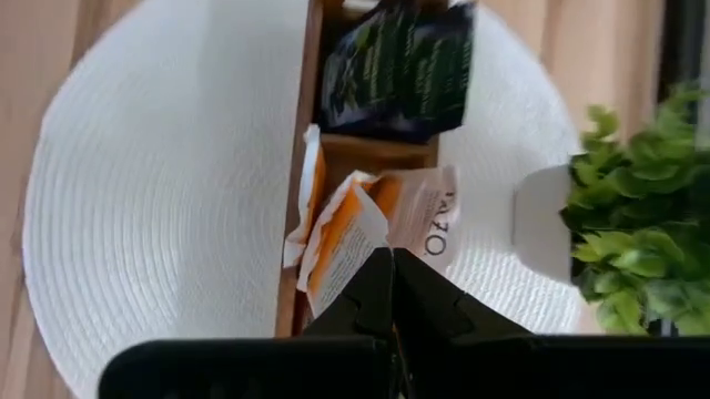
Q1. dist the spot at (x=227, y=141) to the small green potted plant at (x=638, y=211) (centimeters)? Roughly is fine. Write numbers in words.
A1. twenty-two centimetres

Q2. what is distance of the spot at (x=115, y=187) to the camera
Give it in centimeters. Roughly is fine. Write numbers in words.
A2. twenty-three centimetres

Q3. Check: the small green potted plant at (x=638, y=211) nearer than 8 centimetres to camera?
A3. no

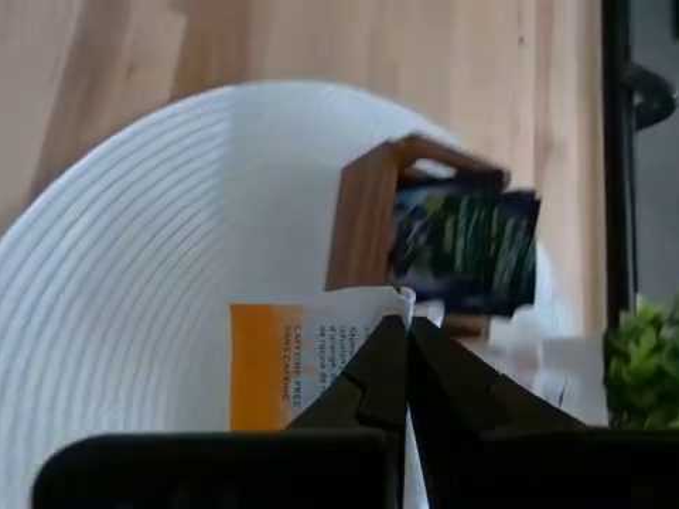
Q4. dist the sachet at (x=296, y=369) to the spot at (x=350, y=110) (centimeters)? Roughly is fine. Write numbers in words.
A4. twenty centimetres

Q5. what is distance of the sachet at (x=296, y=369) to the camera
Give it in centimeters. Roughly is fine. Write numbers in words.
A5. twelve centimetres

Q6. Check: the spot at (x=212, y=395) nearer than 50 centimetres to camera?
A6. yes

